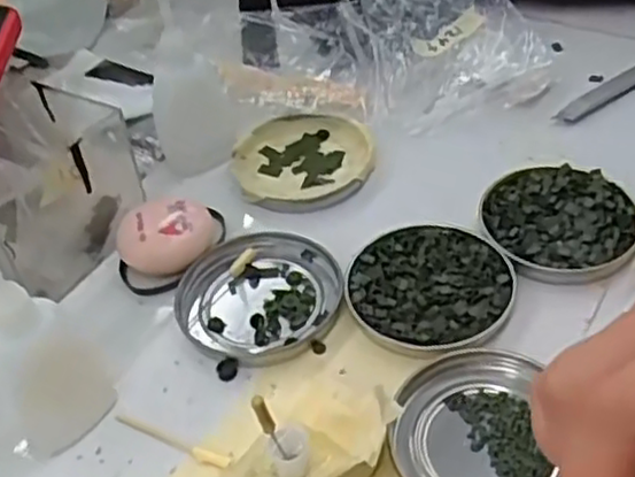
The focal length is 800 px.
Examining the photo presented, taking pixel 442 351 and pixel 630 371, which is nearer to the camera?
pixel 630 371

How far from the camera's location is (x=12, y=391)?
316 millimetres

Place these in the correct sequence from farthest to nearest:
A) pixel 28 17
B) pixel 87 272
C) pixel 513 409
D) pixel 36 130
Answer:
pixel 28 17
pixel 36 130
pixel 87 272
pixel 513 409

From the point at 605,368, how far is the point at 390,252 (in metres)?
0.200

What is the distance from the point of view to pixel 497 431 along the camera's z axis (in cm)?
32.4

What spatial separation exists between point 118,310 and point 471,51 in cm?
26.4

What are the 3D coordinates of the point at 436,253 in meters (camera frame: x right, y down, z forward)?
(0.059, 0.007, 0.395)

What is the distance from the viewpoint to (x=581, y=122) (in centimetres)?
46.6

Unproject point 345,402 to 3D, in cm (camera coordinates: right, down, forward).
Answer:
(1.1, 6.3, 30.5)

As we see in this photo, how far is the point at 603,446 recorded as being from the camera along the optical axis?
0.187 metres

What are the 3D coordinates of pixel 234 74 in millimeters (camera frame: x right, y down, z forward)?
(-53, -106, 519)

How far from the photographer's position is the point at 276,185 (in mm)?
457

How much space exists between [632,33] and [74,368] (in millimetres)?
420

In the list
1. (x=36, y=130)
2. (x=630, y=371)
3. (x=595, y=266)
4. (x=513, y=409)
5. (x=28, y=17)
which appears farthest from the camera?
(x=28, y=17)

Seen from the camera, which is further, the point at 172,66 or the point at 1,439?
the point at 172,66

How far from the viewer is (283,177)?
46.3 cm

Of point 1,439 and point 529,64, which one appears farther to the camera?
point 529,64

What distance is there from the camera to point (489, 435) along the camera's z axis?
324 millimetres

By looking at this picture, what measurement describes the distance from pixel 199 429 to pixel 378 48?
0.882ft

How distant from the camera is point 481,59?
489mm

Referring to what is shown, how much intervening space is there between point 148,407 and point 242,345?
50 millimetres

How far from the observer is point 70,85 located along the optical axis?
0.509 m

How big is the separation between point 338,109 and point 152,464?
0.244m
